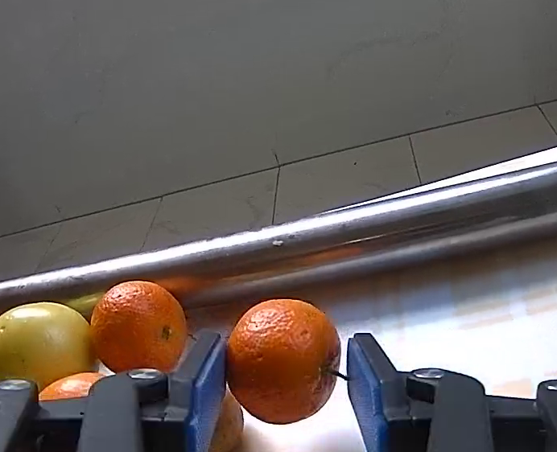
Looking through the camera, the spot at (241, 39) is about 1182 mm away.
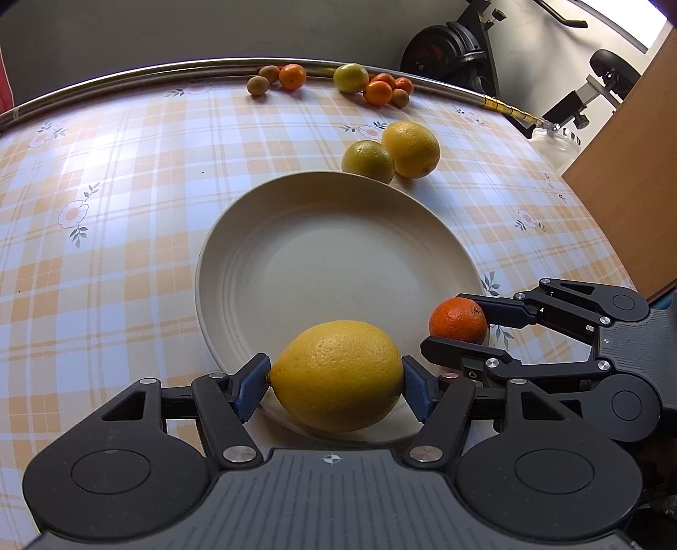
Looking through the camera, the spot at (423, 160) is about 273 mm away.
